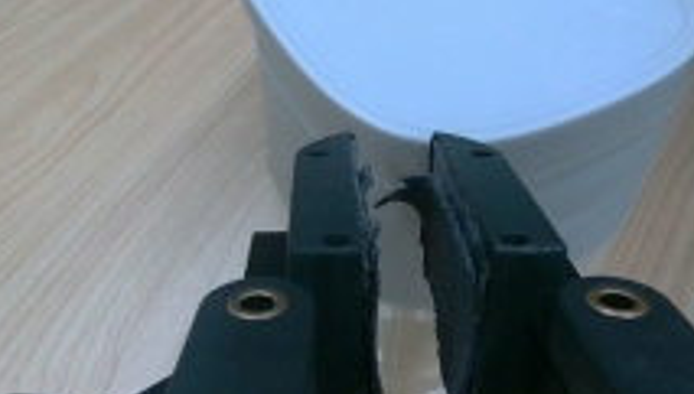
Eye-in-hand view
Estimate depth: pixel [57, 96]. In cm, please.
28.7 cm
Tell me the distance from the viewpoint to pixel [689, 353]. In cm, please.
6.7 cm
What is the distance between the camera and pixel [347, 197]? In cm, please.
9.0 cm
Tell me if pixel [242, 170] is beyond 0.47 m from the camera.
No
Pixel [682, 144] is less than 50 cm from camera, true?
Yes
